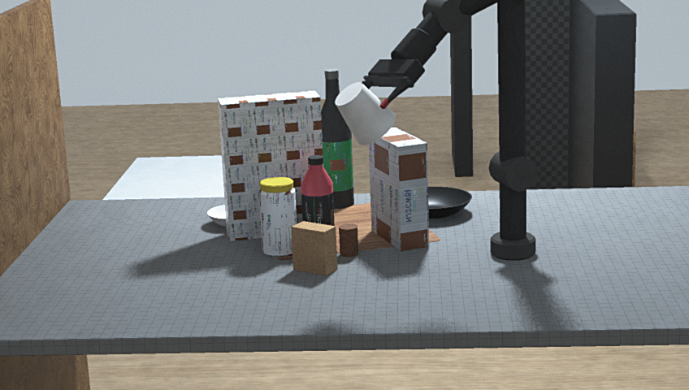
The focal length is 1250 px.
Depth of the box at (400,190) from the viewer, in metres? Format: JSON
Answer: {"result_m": 2.42}
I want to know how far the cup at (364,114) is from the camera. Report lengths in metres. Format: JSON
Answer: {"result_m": 2.19}
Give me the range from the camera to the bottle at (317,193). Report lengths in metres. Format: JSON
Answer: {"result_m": 2.46}
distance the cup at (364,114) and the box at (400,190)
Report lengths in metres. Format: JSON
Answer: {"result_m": 0.27}
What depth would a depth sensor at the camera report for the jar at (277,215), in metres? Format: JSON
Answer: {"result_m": 2.42}
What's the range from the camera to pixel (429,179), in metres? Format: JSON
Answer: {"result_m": 5.40}
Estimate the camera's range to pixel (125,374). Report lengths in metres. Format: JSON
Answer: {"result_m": 3.54}
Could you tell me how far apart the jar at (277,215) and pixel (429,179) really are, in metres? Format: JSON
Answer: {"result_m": 3.03}
